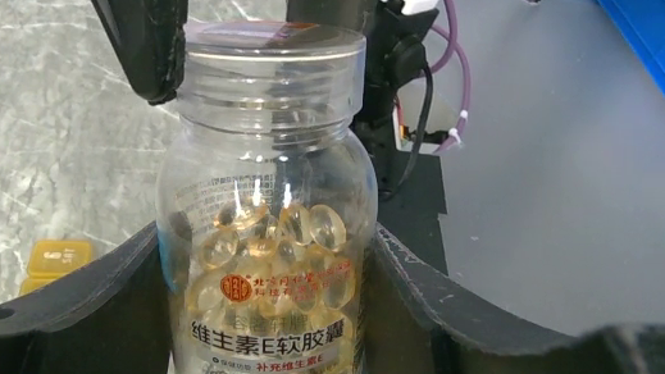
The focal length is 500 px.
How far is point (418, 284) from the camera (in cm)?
9.3
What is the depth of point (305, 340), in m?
0.10
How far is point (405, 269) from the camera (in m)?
0.10
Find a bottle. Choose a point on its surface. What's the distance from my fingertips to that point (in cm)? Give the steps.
Where the fingertips would meet: at (274, 229), depth ≈ 14.9 cm
Bottle: at (265, 186), depth ≈ 9.2 cm
Ahead = object depth - fingertip depth = 9.2 - 14.9 = -5.7 cm
Right of the fingertips ≈ 0.1 cm
Down from the fingertips ≈ -1.5 cm
Distance = sqrt(ahead^2 + right^2 + down^2) = sqrt((-5.7)^2 + 0.1^2 + (-1.5)^2) = 5.9 cm
